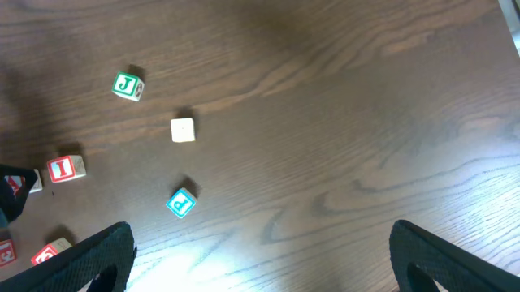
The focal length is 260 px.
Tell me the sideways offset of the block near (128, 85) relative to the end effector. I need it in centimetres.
left: 18.3
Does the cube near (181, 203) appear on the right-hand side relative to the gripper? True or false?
false
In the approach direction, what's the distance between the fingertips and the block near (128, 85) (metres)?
0.296
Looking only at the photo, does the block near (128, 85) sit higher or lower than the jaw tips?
higher
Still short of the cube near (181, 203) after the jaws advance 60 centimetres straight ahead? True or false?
false
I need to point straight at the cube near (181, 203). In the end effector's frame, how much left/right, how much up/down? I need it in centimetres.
left: 10.8, down: 15.6
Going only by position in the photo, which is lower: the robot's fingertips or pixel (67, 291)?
pixel (67, 291)
